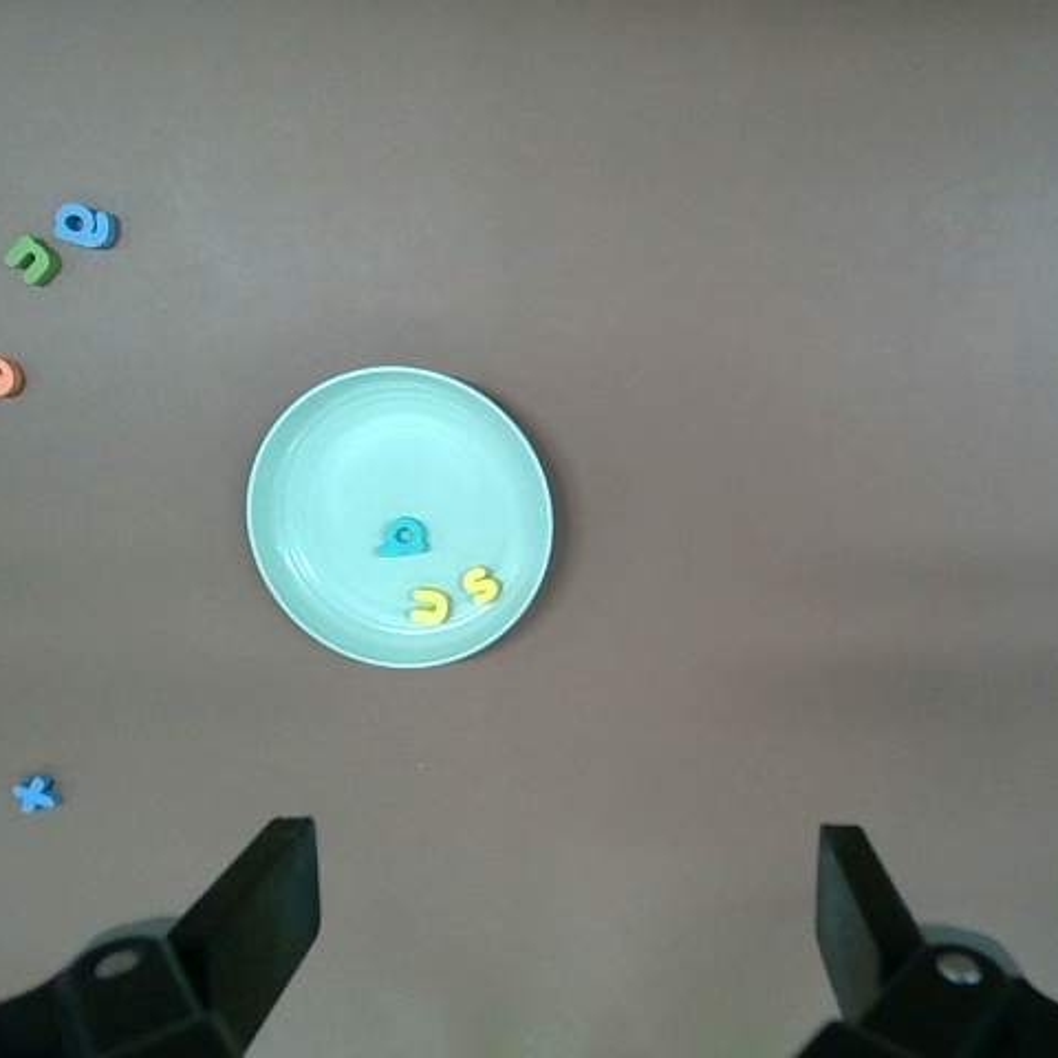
1. In the real world, how wide is the blue plate at x=397, y=450?
approximately 19.8 cm
2. From this vantage point, how far off is the blue plate at x=397, y=450?
approximately 56.3 cm
